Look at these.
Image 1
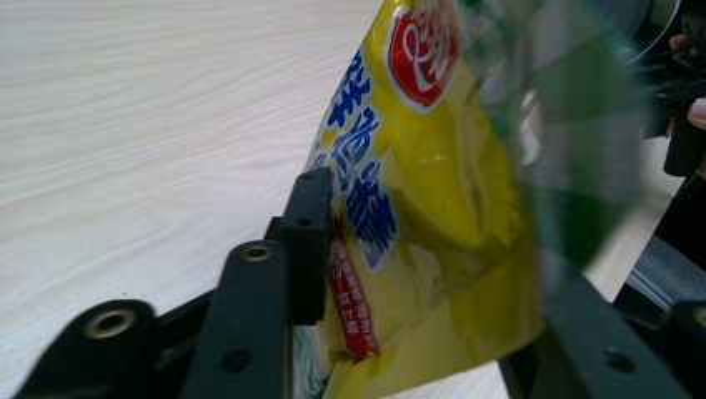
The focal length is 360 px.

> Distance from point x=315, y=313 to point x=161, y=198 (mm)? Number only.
201
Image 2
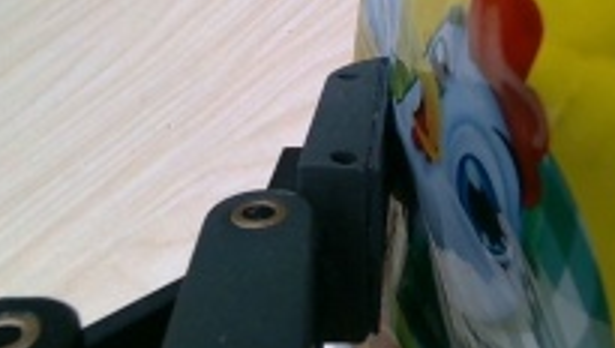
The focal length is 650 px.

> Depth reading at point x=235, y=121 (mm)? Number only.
270
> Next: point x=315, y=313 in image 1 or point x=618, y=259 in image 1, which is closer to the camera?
point x=315, y=313 in image 1
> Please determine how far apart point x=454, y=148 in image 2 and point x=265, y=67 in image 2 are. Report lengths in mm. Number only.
216
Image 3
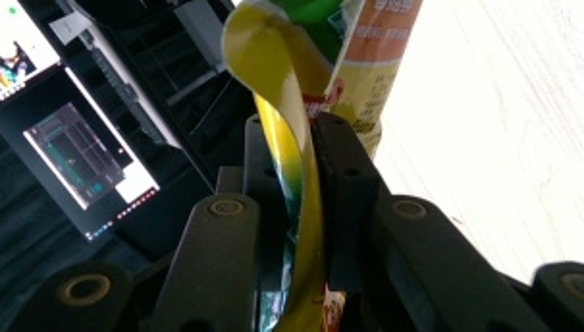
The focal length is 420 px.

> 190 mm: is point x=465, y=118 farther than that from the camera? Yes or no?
yes
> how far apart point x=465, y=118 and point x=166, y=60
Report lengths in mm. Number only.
1840
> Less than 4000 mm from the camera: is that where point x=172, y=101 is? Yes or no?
yes
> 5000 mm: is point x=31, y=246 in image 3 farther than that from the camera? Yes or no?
no
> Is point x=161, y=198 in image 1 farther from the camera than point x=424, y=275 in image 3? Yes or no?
yes
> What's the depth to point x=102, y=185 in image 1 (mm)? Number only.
238
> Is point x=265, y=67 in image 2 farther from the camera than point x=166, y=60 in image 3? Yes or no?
no
